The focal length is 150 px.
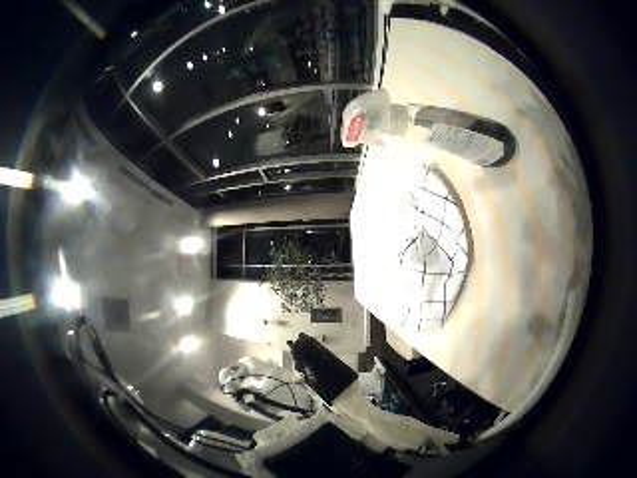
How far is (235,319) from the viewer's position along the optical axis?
134.68 inches

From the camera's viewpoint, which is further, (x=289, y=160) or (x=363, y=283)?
(x=289, y=160)

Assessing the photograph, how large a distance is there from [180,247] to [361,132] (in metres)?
4.263

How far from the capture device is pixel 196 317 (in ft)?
9.916

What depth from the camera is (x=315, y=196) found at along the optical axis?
3193 millimetres

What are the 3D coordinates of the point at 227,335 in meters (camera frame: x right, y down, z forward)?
(-2.381, 2.744, 3.308)

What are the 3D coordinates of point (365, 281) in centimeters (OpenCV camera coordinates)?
(35.2, 33.0, 102.1)

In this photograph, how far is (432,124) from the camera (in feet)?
0.327

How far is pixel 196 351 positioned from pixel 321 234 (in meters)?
4.906

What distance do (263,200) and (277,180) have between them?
2.197 feet

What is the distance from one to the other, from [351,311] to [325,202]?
2.561m

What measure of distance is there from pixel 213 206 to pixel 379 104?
172.29 inches

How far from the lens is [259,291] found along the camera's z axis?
365.8cm

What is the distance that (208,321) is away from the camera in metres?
3.402

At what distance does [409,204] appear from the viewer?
0.352 metres

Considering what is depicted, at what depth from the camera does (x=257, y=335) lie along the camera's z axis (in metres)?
3.272

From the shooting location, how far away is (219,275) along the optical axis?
4.083m

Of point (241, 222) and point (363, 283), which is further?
point (241, 222)

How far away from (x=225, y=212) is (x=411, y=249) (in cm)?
388.7

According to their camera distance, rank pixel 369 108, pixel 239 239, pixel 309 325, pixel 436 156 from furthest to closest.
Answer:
1. pixel 239 239
2. pixel 309 325
3. pixel 436 156
4. pixel 369 108

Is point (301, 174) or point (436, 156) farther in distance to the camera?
point (301, 174)

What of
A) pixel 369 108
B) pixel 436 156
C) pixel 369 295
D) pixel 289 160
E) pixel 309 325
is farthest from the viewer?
pixel 309 325

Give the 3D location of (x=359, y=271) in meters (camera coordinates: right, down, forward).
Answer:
(0.364, 0.305, 1.219)
